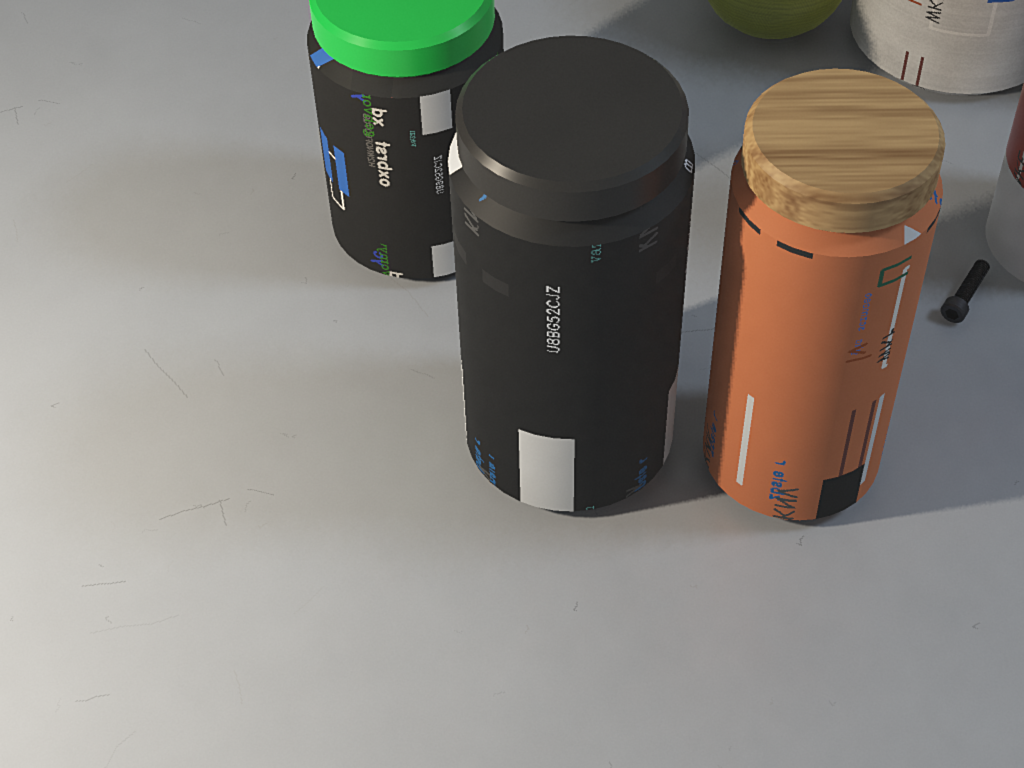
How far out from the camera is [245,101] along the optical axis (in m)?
0.720

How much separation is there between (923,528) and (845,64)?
0.238 meters

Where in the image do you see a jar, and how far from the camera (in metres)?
(819, 288), 0.486 metres

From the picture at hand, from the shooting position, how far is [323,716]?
53.5 centimetres

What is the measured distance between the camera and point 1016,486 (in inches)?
23.06

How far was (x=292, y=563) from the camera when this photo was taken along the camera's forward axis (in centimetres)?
57.1

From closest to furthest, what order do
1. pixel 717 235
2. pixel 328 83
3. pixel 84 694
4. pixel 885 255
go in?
1. pixel 885 255
2. pixel 84 694
3. pixel 328 83
4. pixel 717 235

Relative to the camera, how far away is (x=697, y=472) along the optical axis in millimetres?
592

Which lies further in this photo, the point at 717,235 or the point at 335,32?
the point at 717,235

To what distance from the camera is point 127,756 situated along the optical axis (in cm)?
52.7

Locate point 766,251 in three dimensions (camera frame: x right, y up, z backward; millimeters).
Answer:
(72, 37, -487)

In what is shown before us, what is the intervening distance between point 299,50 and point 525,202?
0.298 m

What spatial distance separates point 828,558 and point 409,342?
6.75 inches

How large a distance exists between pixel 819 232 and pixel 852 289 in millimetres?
21

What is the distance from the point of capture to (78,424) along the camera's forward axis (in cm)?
61.1

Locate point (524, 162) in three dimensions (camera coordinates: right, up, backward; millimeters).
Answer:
(3, 60, -472)

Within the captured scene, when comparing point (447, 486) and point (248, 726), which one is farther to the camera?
point (447, 486)

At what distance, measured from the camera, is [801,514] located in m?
0.569
